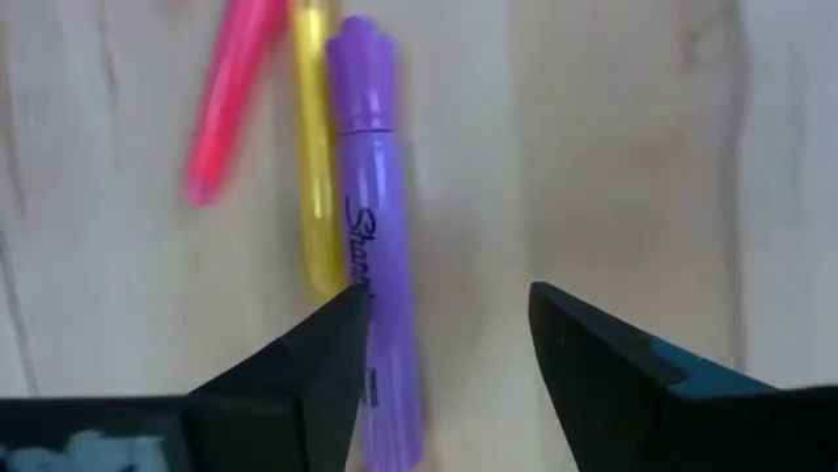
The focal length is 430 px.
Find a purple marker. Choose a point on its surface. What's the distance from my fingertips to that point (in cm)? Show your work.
Where the fingertips would meet: at (457, 306), depth ≈ 10.9 cm
Purple marker: at (362, 47), depth ≈ 10.6 cm
Forward = object depth − fingertip depth = 10.6 − 10.9 = -0.3 cm
Right of the fingertips ≈ -2.4 cm
Down from the fingertips ≈ -6.5 cm
Total distance = √(forward² + right² + down²) = √((-0.3)² + (-2.4)² + (-6.5)²) = 6.9 cm
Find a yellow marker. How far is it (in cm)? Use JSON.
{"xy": [316, 93], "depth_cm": 11.5}
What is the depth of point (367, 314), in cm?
9.8
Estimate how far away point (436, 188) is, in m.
0.120
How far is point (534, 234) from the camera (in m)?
0.119
